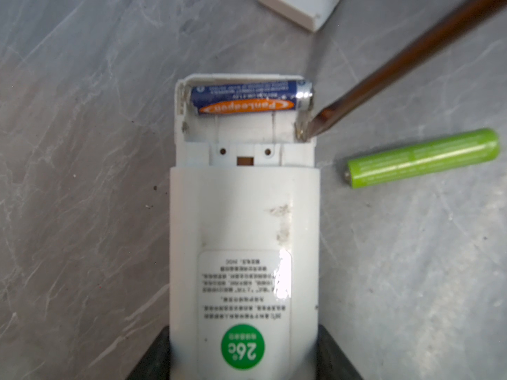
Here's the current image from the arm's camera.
> Claim one: the white remote control sits left of the green battery seen at (423,157). Claim two: the white remote control sits right of the green battery seen at (423,157). Which claim is false, the first claim or the second claim? Format: JSON
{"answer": "the second claim"}
> If this photo were flipped upside down, would the white remote control appear below the green battery seen at (423,157)? Format: JSON
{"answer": "no"}
> Swinging the camera left or right would put the green battery seen at (423,157) closer to the centre of view. Which is it? Format: JSON
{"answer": "right"}
> Reading the image line by line, starting at the top like a page of text, which of the metal contact or the white remote control comes earlier? Format: JSON
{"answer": "the metal contact"}
